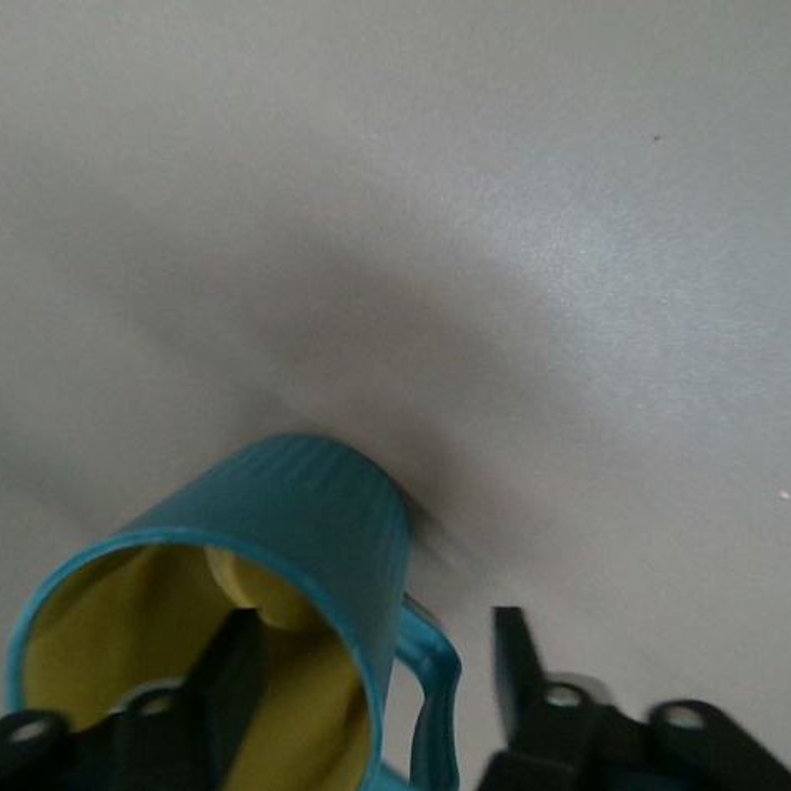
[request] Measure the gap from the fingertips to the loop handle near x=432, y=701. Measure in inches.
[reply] ~1.7 inches
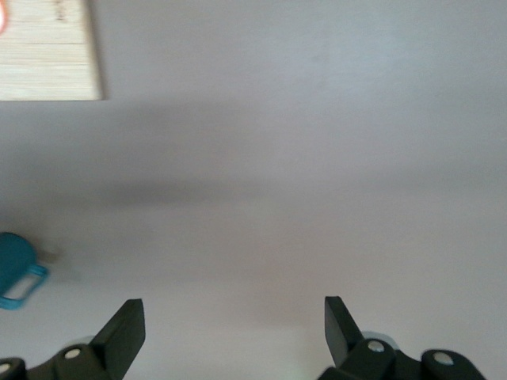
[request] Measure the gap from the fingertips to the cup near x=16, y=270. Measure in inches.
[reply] ~15.5 inches
